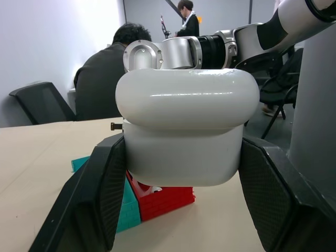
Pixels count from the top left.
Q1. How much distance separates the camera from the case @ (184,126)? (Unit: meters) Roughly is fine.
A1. 0.08 meters

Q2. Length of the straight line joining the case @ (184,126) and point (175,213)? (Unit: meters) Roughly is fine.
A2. 0.25 meters

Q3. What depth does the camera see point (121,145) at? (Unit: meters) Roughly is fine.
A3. 0.09 meters

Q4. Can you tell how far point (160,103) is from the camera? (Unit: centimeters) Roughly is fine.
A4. 8 centimeters

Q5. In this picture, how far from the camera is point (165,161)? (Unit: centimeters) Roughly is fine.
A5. 9 centimeters

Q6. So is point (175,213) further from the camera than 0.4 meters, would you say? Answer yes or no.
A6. no

